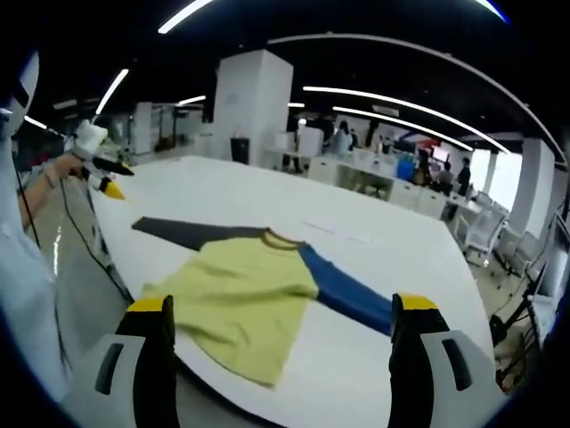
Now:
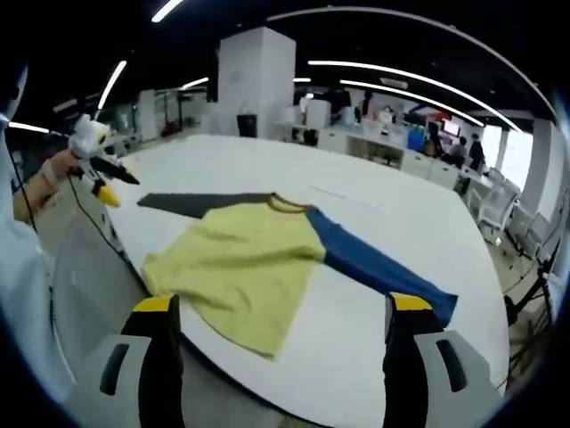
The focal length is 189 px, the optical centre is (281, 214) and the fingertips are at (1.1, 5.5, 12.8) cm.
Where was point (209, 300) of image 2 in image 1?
[209, 333]
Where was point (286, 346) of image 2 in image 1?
[284, 376]
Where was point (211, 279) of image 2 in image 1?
[211, 314]
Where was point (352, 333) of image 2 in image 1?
[345, 365]
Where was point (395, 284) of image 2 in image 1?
[385, 319]
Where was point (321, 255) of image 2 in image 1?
[315, 293]
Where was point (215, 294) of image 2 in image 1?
[215, 328]
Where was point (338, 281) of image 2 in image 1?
[331, 318]
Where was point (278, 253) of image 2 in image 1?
[273, 291]
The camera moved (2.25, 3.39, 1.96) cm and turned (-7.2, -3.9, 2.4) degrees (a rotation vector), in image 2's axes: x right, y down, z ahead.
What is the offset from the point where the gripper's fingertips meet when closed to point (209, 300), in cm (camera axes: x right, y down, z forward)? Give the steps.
Same point in image 1: (209, 333)
Lens distortion: too large to triangulate
Estimated depth ≈ 26.0 cm
Right of the camera ≈ -11.3 cm
Down from the camera ≈ 13.5 cm
From the fingertips = (right, down, depth) − fingertips = (-11.3, 13.5, 26.0) − (1.1, 5.5, 12.8) = (-12.4, 8.0, 13.2) cm
Between the fingers? no
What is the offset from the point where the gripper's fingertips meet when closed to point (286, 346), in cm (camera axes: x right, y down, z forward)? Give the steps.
Same point in image 1: (284, 376)
Lens distortion: too large to triangulate
Estimated depth ≈ 21.3 cm
Right of the camera ≈ 0.7 cm
Down from the camera ≈ 18.1 cm
From the fingertips = (right, down, depth) − fingertips = (0.7, 18.1, 21.3) − (1.1, 5.5, 12.8) = (-0.4, 12.6, 8.5) cm
Between the fingers? no
